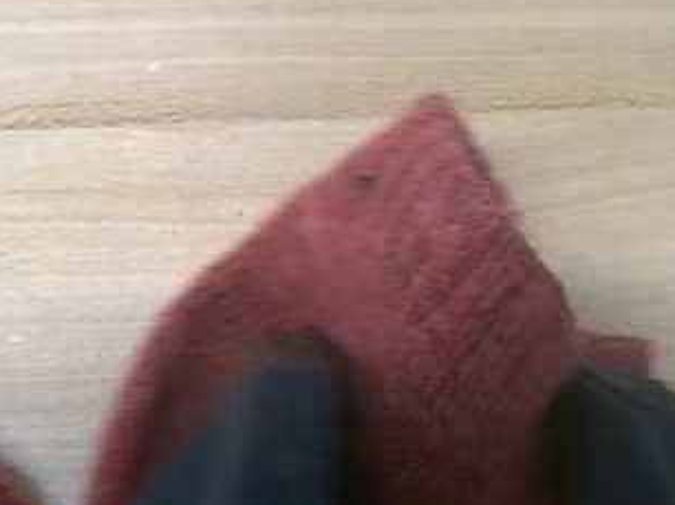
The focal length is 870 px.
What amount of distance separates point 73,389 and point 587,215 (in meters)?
0.08

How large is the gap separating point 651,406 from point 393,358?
27 mm

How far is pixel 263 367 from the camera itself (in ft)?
0.26

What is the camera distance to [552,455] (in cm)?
8.9

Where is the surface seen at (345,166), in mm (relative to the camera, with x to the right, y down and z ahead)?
(1, -11, 117)

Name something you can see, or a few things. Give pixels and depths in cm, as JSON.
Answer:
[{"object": "rust-red sock", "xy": [406, 301], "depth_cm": 9.5}]

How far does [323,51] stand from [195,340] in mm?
68

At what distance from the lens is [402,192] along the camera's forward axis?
0.339ft

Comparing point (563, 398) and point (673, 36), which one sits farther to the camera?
point (673, 36)

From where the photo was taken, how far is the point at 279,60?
148 millimetres

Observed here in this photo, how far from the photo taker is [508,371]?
0.09 meters

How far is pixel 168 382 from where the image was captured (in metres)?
0.10

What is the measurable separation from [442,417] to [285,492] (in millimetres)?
28

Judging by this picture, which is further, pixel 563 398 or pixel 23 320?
pixel 23 320

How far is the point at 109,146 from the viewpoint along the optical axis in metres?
0.14

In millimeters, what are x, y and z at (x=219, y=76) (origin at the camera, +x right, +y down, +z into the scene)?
(-19, -28, 145)

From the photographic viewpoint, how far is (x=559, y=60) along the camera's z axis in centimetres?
15.6
